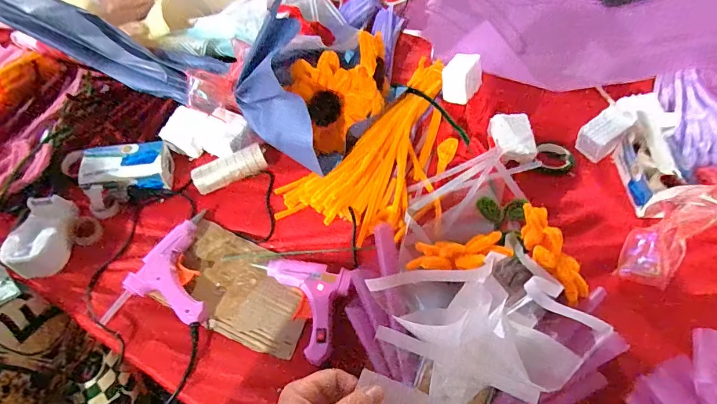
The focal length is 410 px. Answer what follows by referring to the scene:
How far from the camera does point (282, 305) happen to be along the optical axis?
1.543 ft

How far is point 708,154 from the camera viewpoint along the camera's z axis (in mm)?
509

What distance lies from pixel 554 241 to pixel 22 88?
812 millimetres

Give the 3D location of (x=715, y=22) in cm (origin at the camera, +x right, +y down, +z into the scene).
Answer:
(57.6, -28.9, 66.3)

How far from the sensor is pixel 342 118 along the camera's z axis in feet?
1.871

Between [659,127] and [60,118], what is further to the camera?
[60,118]

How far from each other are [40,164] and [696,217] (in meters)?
0.844

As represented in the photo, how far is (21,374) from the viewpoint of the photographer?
0.483 meters

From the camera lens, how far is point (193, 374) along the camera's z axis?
43.2cm

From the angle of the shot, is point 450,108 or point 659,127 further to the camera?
point 450,108

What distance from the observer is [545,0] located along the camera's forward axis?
0.815 m

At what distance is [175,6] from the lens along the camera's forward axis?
2.057 ft

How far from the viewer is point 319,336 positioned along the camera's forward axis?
16.87 inches

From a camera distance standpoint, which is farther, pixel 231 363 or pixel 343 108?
pixel 343 108

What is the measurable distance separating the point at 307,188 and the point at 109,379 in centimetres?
38.3

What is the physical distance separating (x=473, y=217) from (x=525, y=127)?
16.1cm

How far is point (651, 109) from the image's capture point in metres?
0.550

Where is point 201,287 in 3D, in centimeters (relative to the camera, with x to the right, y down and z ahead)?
(-18.8, 10.1, 49.0)

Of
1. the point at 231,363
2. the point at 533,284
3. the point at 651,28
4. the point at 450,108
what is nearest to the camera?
the point at 533,284

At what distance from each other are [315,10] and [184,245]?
41.4cm

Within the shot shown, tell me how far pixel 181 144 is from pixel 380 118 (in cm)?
28.6

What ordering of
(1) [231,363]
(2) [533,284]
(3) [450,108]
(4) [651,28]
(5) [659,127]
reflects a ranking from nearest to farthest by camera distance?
(2) [533,284] → (1) [231,363] → (5) [659,127] → (3) [450,108] → (4) [651,28]

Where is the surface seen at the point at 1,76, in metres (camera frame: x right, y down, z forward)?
(-0.565, -0.198, 0.651)
